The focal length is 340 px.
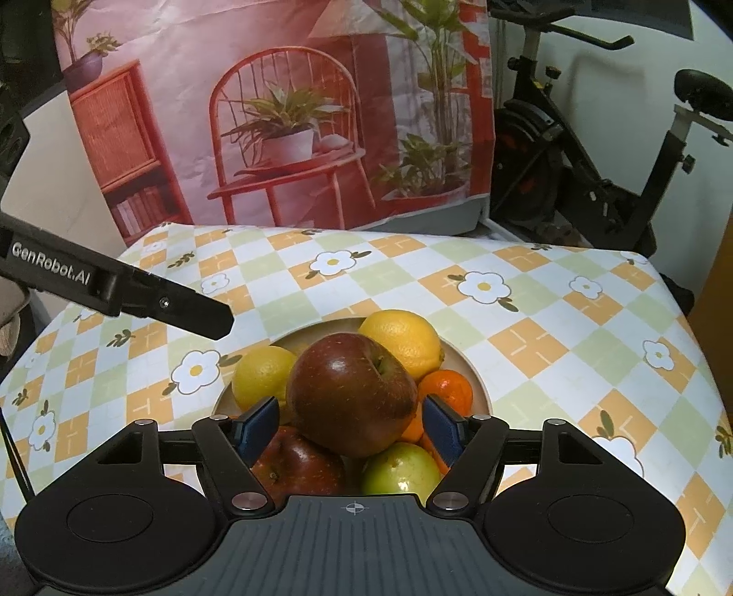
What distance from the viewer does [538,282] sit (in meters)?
0.330

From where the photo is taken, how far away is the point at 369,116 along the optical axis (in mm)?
847

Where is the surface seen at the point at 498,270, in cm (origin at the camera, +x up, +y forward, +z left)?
(5.7, 35.5, -16.4)

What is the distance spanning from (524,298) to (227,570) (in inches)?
13.49

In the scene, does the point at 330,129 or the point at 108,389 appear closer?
the point at 108,389

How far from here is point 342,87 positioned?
0.765 m

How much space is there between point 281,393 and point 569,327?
10.26 inches

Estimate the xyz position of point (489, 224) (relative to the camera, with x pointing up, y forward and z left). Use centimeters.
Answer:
(38.1, 123.7, -54.7)

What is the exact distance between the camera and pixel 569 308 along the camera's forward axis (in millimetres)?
293

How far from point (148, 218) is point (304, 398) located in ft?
2.824

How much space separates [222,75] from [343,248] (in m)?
0.622

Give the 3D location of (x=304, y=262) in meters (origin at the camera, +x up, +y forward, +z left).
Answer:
(0.073, 0.419, 0.058)

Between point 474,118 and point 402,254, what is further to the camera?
point 474,118

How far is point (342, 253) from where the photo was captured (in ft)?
1.386

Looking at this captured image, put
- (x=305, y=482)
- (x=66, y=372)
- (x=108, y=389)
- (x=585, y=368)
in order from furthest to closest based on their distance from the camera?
(x=66, y=372) > (x=108, y=389) > (x=585, y=368) > (x=305, y=482)

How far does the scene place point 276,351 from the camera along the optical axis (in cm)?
23.1

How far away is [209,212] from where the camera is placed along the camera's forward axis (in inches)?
33.14

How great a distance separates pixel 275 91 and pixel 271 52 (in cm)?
11.1

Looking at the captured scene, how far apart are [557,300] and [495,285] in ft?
0.226

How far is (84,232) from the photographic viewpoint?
92.2 cm

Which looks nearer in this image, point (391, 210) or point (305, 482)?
point (305, 482)

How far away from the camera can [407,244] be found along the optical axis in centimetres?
42.0

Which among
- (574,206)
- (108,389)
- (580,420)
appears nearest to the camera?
(580,420)
